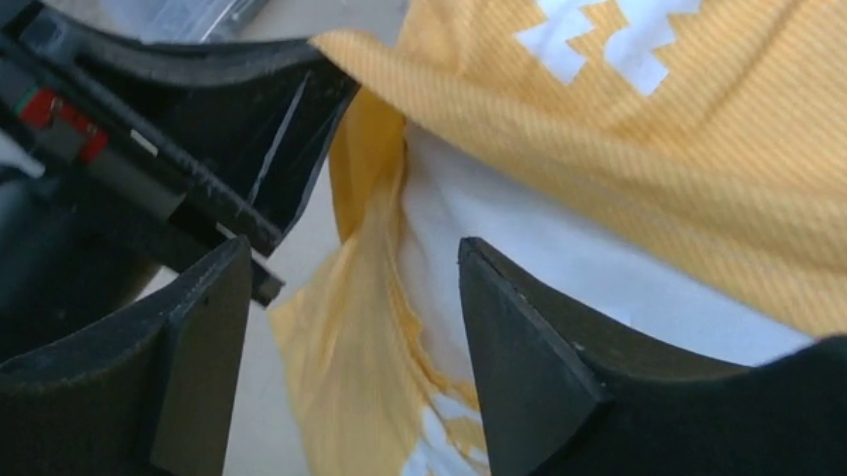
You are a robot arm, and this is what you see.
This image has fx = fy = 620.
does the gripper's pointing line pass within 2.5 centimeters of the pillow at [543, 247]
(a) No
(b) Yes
(a) No
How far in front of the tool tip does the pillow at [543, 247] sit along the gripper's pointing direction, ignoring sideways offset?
18 millimeters.
